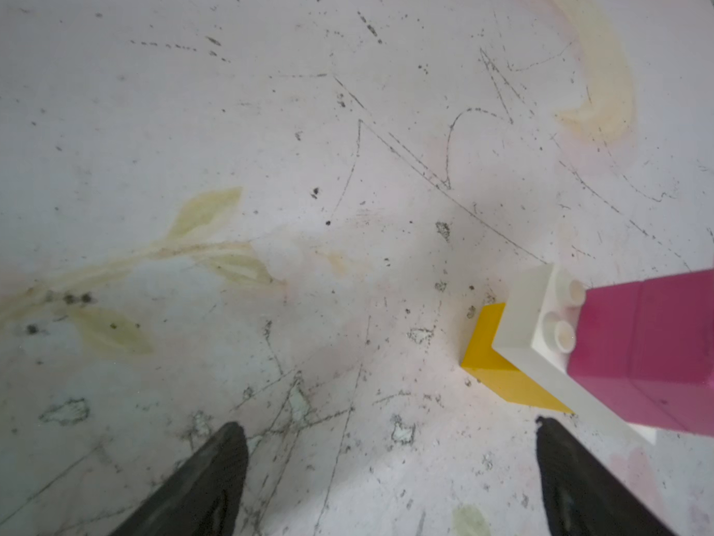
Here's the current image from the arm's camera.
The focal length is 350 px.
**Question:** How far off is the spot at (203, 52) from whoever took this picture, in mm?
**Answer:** 148 millimetres

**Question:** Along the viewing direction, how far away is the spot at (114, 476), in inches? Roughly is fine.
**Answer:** 5 inches

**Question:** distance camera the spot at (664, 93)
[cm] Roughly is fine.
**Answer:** 29 centimetres

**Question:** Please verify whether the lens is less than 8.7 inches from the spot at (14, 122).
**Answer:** Yep

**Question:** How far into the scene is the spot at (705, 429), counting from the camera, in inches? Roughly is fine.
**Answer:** 4 inches

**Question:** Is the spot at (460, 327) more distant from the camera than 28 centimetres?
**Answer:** Nope

